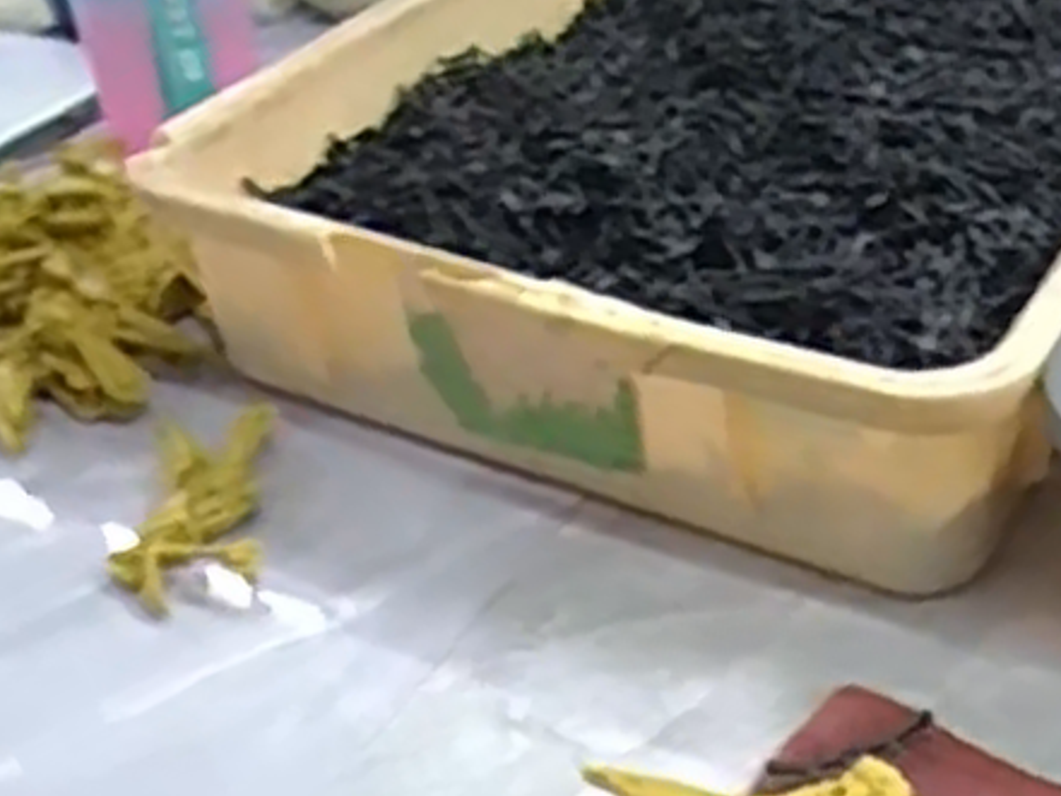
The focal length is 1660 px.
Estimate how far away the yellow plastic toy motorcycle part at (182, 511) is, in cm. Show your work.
Edges: (167, 429), (167, 612)
Actual size: about 6.6 cm
Size in pixels = 612 - 429 = 183 px
Depth = focal length * actual size / size in pixels = 1660 * 6.6 / 183 = 59.9 cm
